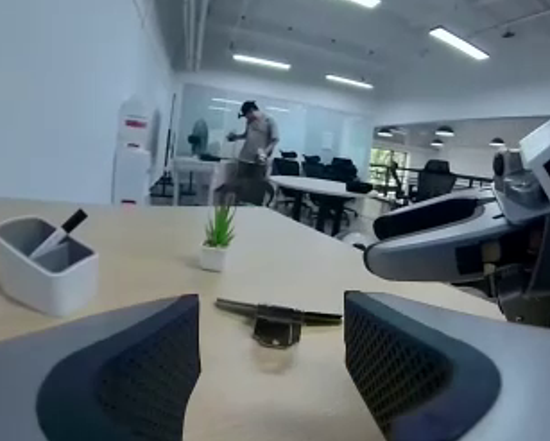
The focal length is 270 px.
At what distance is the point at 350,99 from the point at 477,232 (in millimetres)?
5753

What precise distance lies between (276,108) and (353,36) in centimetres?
221.7

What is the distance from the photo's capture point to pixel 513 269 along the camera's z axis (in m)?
0.154

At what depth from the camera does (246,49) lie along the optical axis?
4927 mm

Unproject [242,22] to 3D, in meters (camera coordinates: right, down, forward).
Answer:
(-0.672, -4.019, 4.548)

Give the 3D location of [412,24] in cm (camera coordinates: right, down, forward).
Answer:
(253.3, -339.3, 369.3)

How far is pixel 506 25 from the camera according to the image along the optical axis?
2860 mm

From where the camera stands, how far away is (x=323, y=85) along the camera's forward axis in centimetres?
512.0

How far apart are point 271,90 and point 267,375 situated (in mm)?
5564

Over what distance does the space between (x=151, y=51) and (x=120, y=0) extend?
148.0cm

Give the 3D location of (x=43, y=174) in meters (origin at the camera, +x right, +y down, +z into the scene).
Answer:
(-1.096, -0.167, 1.039)

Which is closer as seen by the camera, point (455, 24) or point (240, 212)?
point (240, 212)

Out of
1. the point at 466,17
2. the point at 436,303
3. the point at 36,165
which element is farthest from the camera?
the point at 466,17

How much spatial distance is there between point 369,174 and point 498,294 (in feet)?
17.949

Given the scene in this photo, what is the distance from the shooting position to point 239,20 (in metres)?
4.280

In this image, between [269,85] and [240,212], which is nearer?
[240,212]

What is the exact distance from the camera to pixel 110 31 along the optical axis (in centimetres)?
142.7

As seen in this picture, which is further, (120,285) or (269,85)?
(269,85)

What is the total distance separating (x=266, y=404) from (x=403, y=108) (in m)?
5.914

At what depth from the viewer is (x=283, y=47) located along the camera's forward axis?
498.9cm

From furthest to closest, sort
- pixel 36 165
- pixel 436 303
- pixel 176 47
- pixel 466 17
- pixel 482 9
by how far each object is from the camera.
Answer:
pixel 176 47, pixel 466 17, pixel 482 9, pixel 36 165, pixel 436 303

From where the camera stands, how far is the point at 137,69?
2379 millimetres

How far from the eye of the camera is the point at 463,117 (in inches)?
161.92
